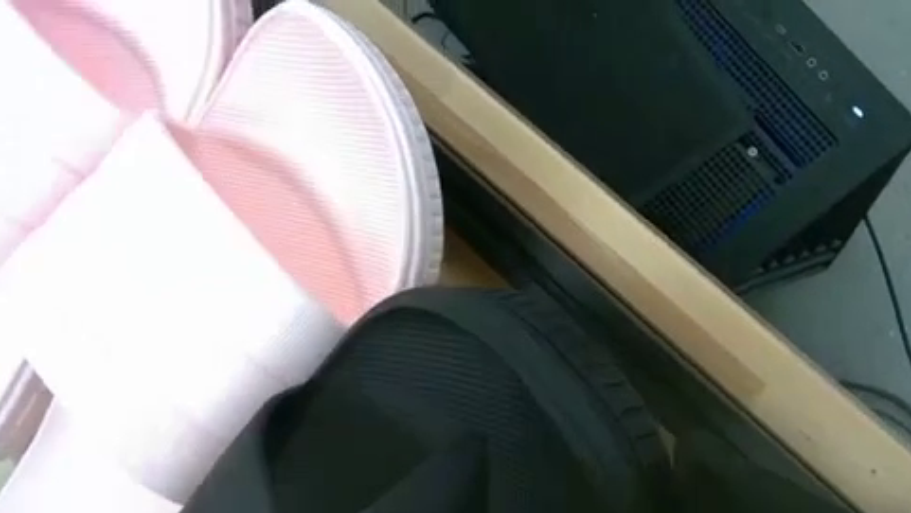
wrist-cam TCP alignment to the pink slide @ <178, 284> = Left by 103mm and up by 14mm.
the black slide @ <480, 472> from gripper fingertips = 26mm.
